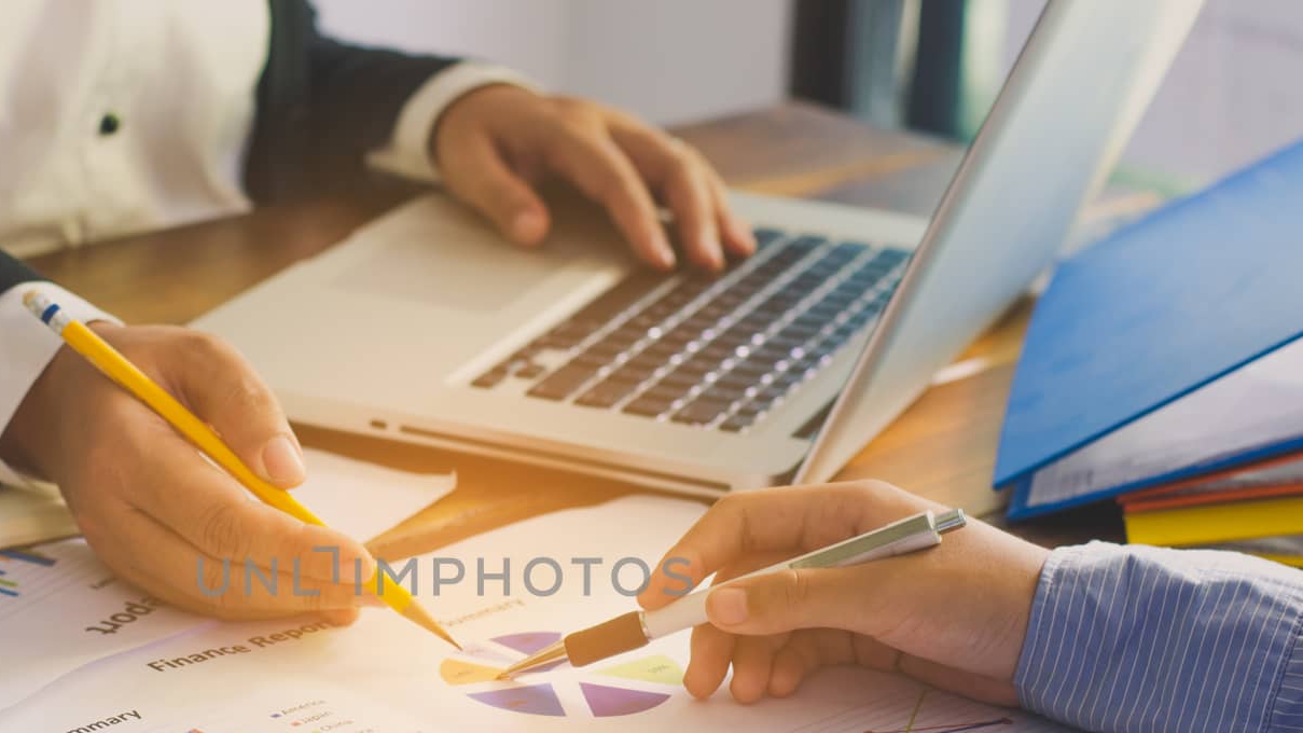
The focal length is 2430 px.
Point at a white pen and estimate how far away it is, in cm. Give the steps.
Location: (693, 605)
Opposite edges: (500, 674), (966, 514)
Span in the image = √((966 - 500)² + (674 - 514)²) = 493 px
Physical span ≈ 12.5 cm
Distance from the camera = focal length · physical span / span in the image = 2430 · 12.5 / 493 = 61.6 cm
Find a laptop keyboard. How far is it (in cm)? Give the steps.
Location: (710, 333)
Opposite edges: (475, 385), (900, 278)
Span in the image = √((900 - 475)² + (385 - 278)²) = 438 px
Physical span ≈ 14.5 cm
Distance from the camera = focal length · physical span / span in the image = 2430 · 14.5 / 438 = 80.4 cm
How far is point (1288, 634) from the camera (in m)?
0.59
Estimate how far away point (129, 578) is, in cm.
66.7
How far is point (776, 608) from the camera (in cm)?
60.6
